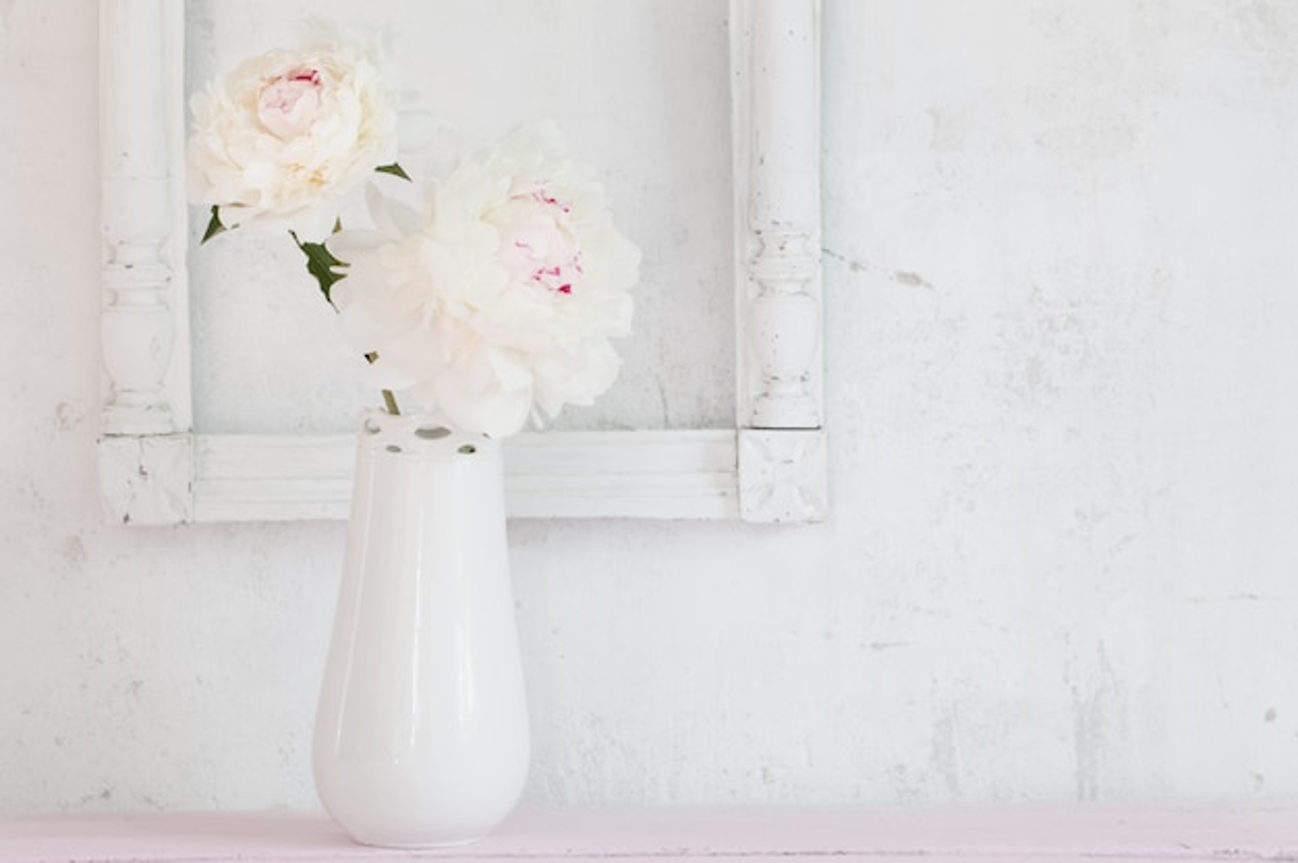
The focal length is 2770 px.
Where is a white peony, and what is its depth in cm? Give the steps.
Position in the image: (490, 289)
Edge pixels: (374, 364), (606, 214)
Size in pixels = sqrt((606 - 374)^2 + (364 - 214)^2) = 276 px
Actual size ≈ 14.2 cm
Depth = focal length * actual size / size in pixels = 2770 * 14.2 / 276 = 142.5 cm
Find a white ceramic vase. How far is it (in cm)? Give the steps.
Position in the image: (424, 648)
Edge pixels: (415, 847), (428, 424)
Size in pixels = sqrt((428 - 415)^2 + (847 - 424)^2) = 423 px
Actual size ≈ 22.5 cm
Depth = focal length * actual size / size in pixels = 2770 * 22.5 / 423 = 147.3 cm
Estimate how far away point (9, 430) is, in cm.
166.4
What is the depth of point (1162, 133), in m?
1.657
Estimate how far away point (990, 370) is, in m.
1.663
